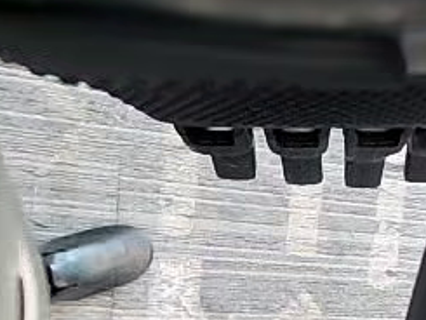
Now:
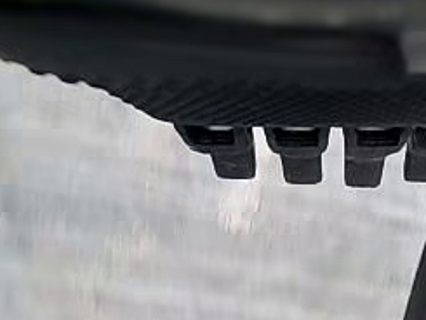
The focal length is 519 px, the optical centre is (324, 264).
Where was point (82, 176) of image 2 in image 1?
[267, 279]
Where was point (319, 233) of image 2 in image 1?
out of view
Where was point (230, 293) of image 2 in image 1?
out of view
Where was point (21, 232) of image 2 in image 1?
out of view
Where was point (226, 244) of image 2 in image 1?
[382, 315]
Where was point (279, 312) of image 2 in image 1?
out of view
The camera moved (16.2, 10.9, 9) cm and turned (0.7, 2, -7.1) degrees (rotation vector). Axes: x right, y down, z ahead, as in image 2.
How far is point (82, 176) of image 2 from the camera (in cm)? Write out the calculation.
Match in image 1: (267, 279)
Lens distortion: small
Without the rotation = (267, 279) rotated by (-0.7, -2, 7.1) degrees = (247, 277)
Disparity in x = 247 - 82 = 165 px
Pixels from centre = 247 - 324 = -77 px
Depth = (focal length · move right - pixels from centre · move ahead) / disparity = (519 · 16.2 - (-77) · 9) / 165 = (8407.8 - (-693)) / 165 = 9100.8 / 165 = 55.2 cm
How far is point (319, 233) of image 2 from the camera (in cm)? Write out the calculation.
Match in image 1: out of view, so can't triangulate
Estimated depth ≈ 66.4 cm
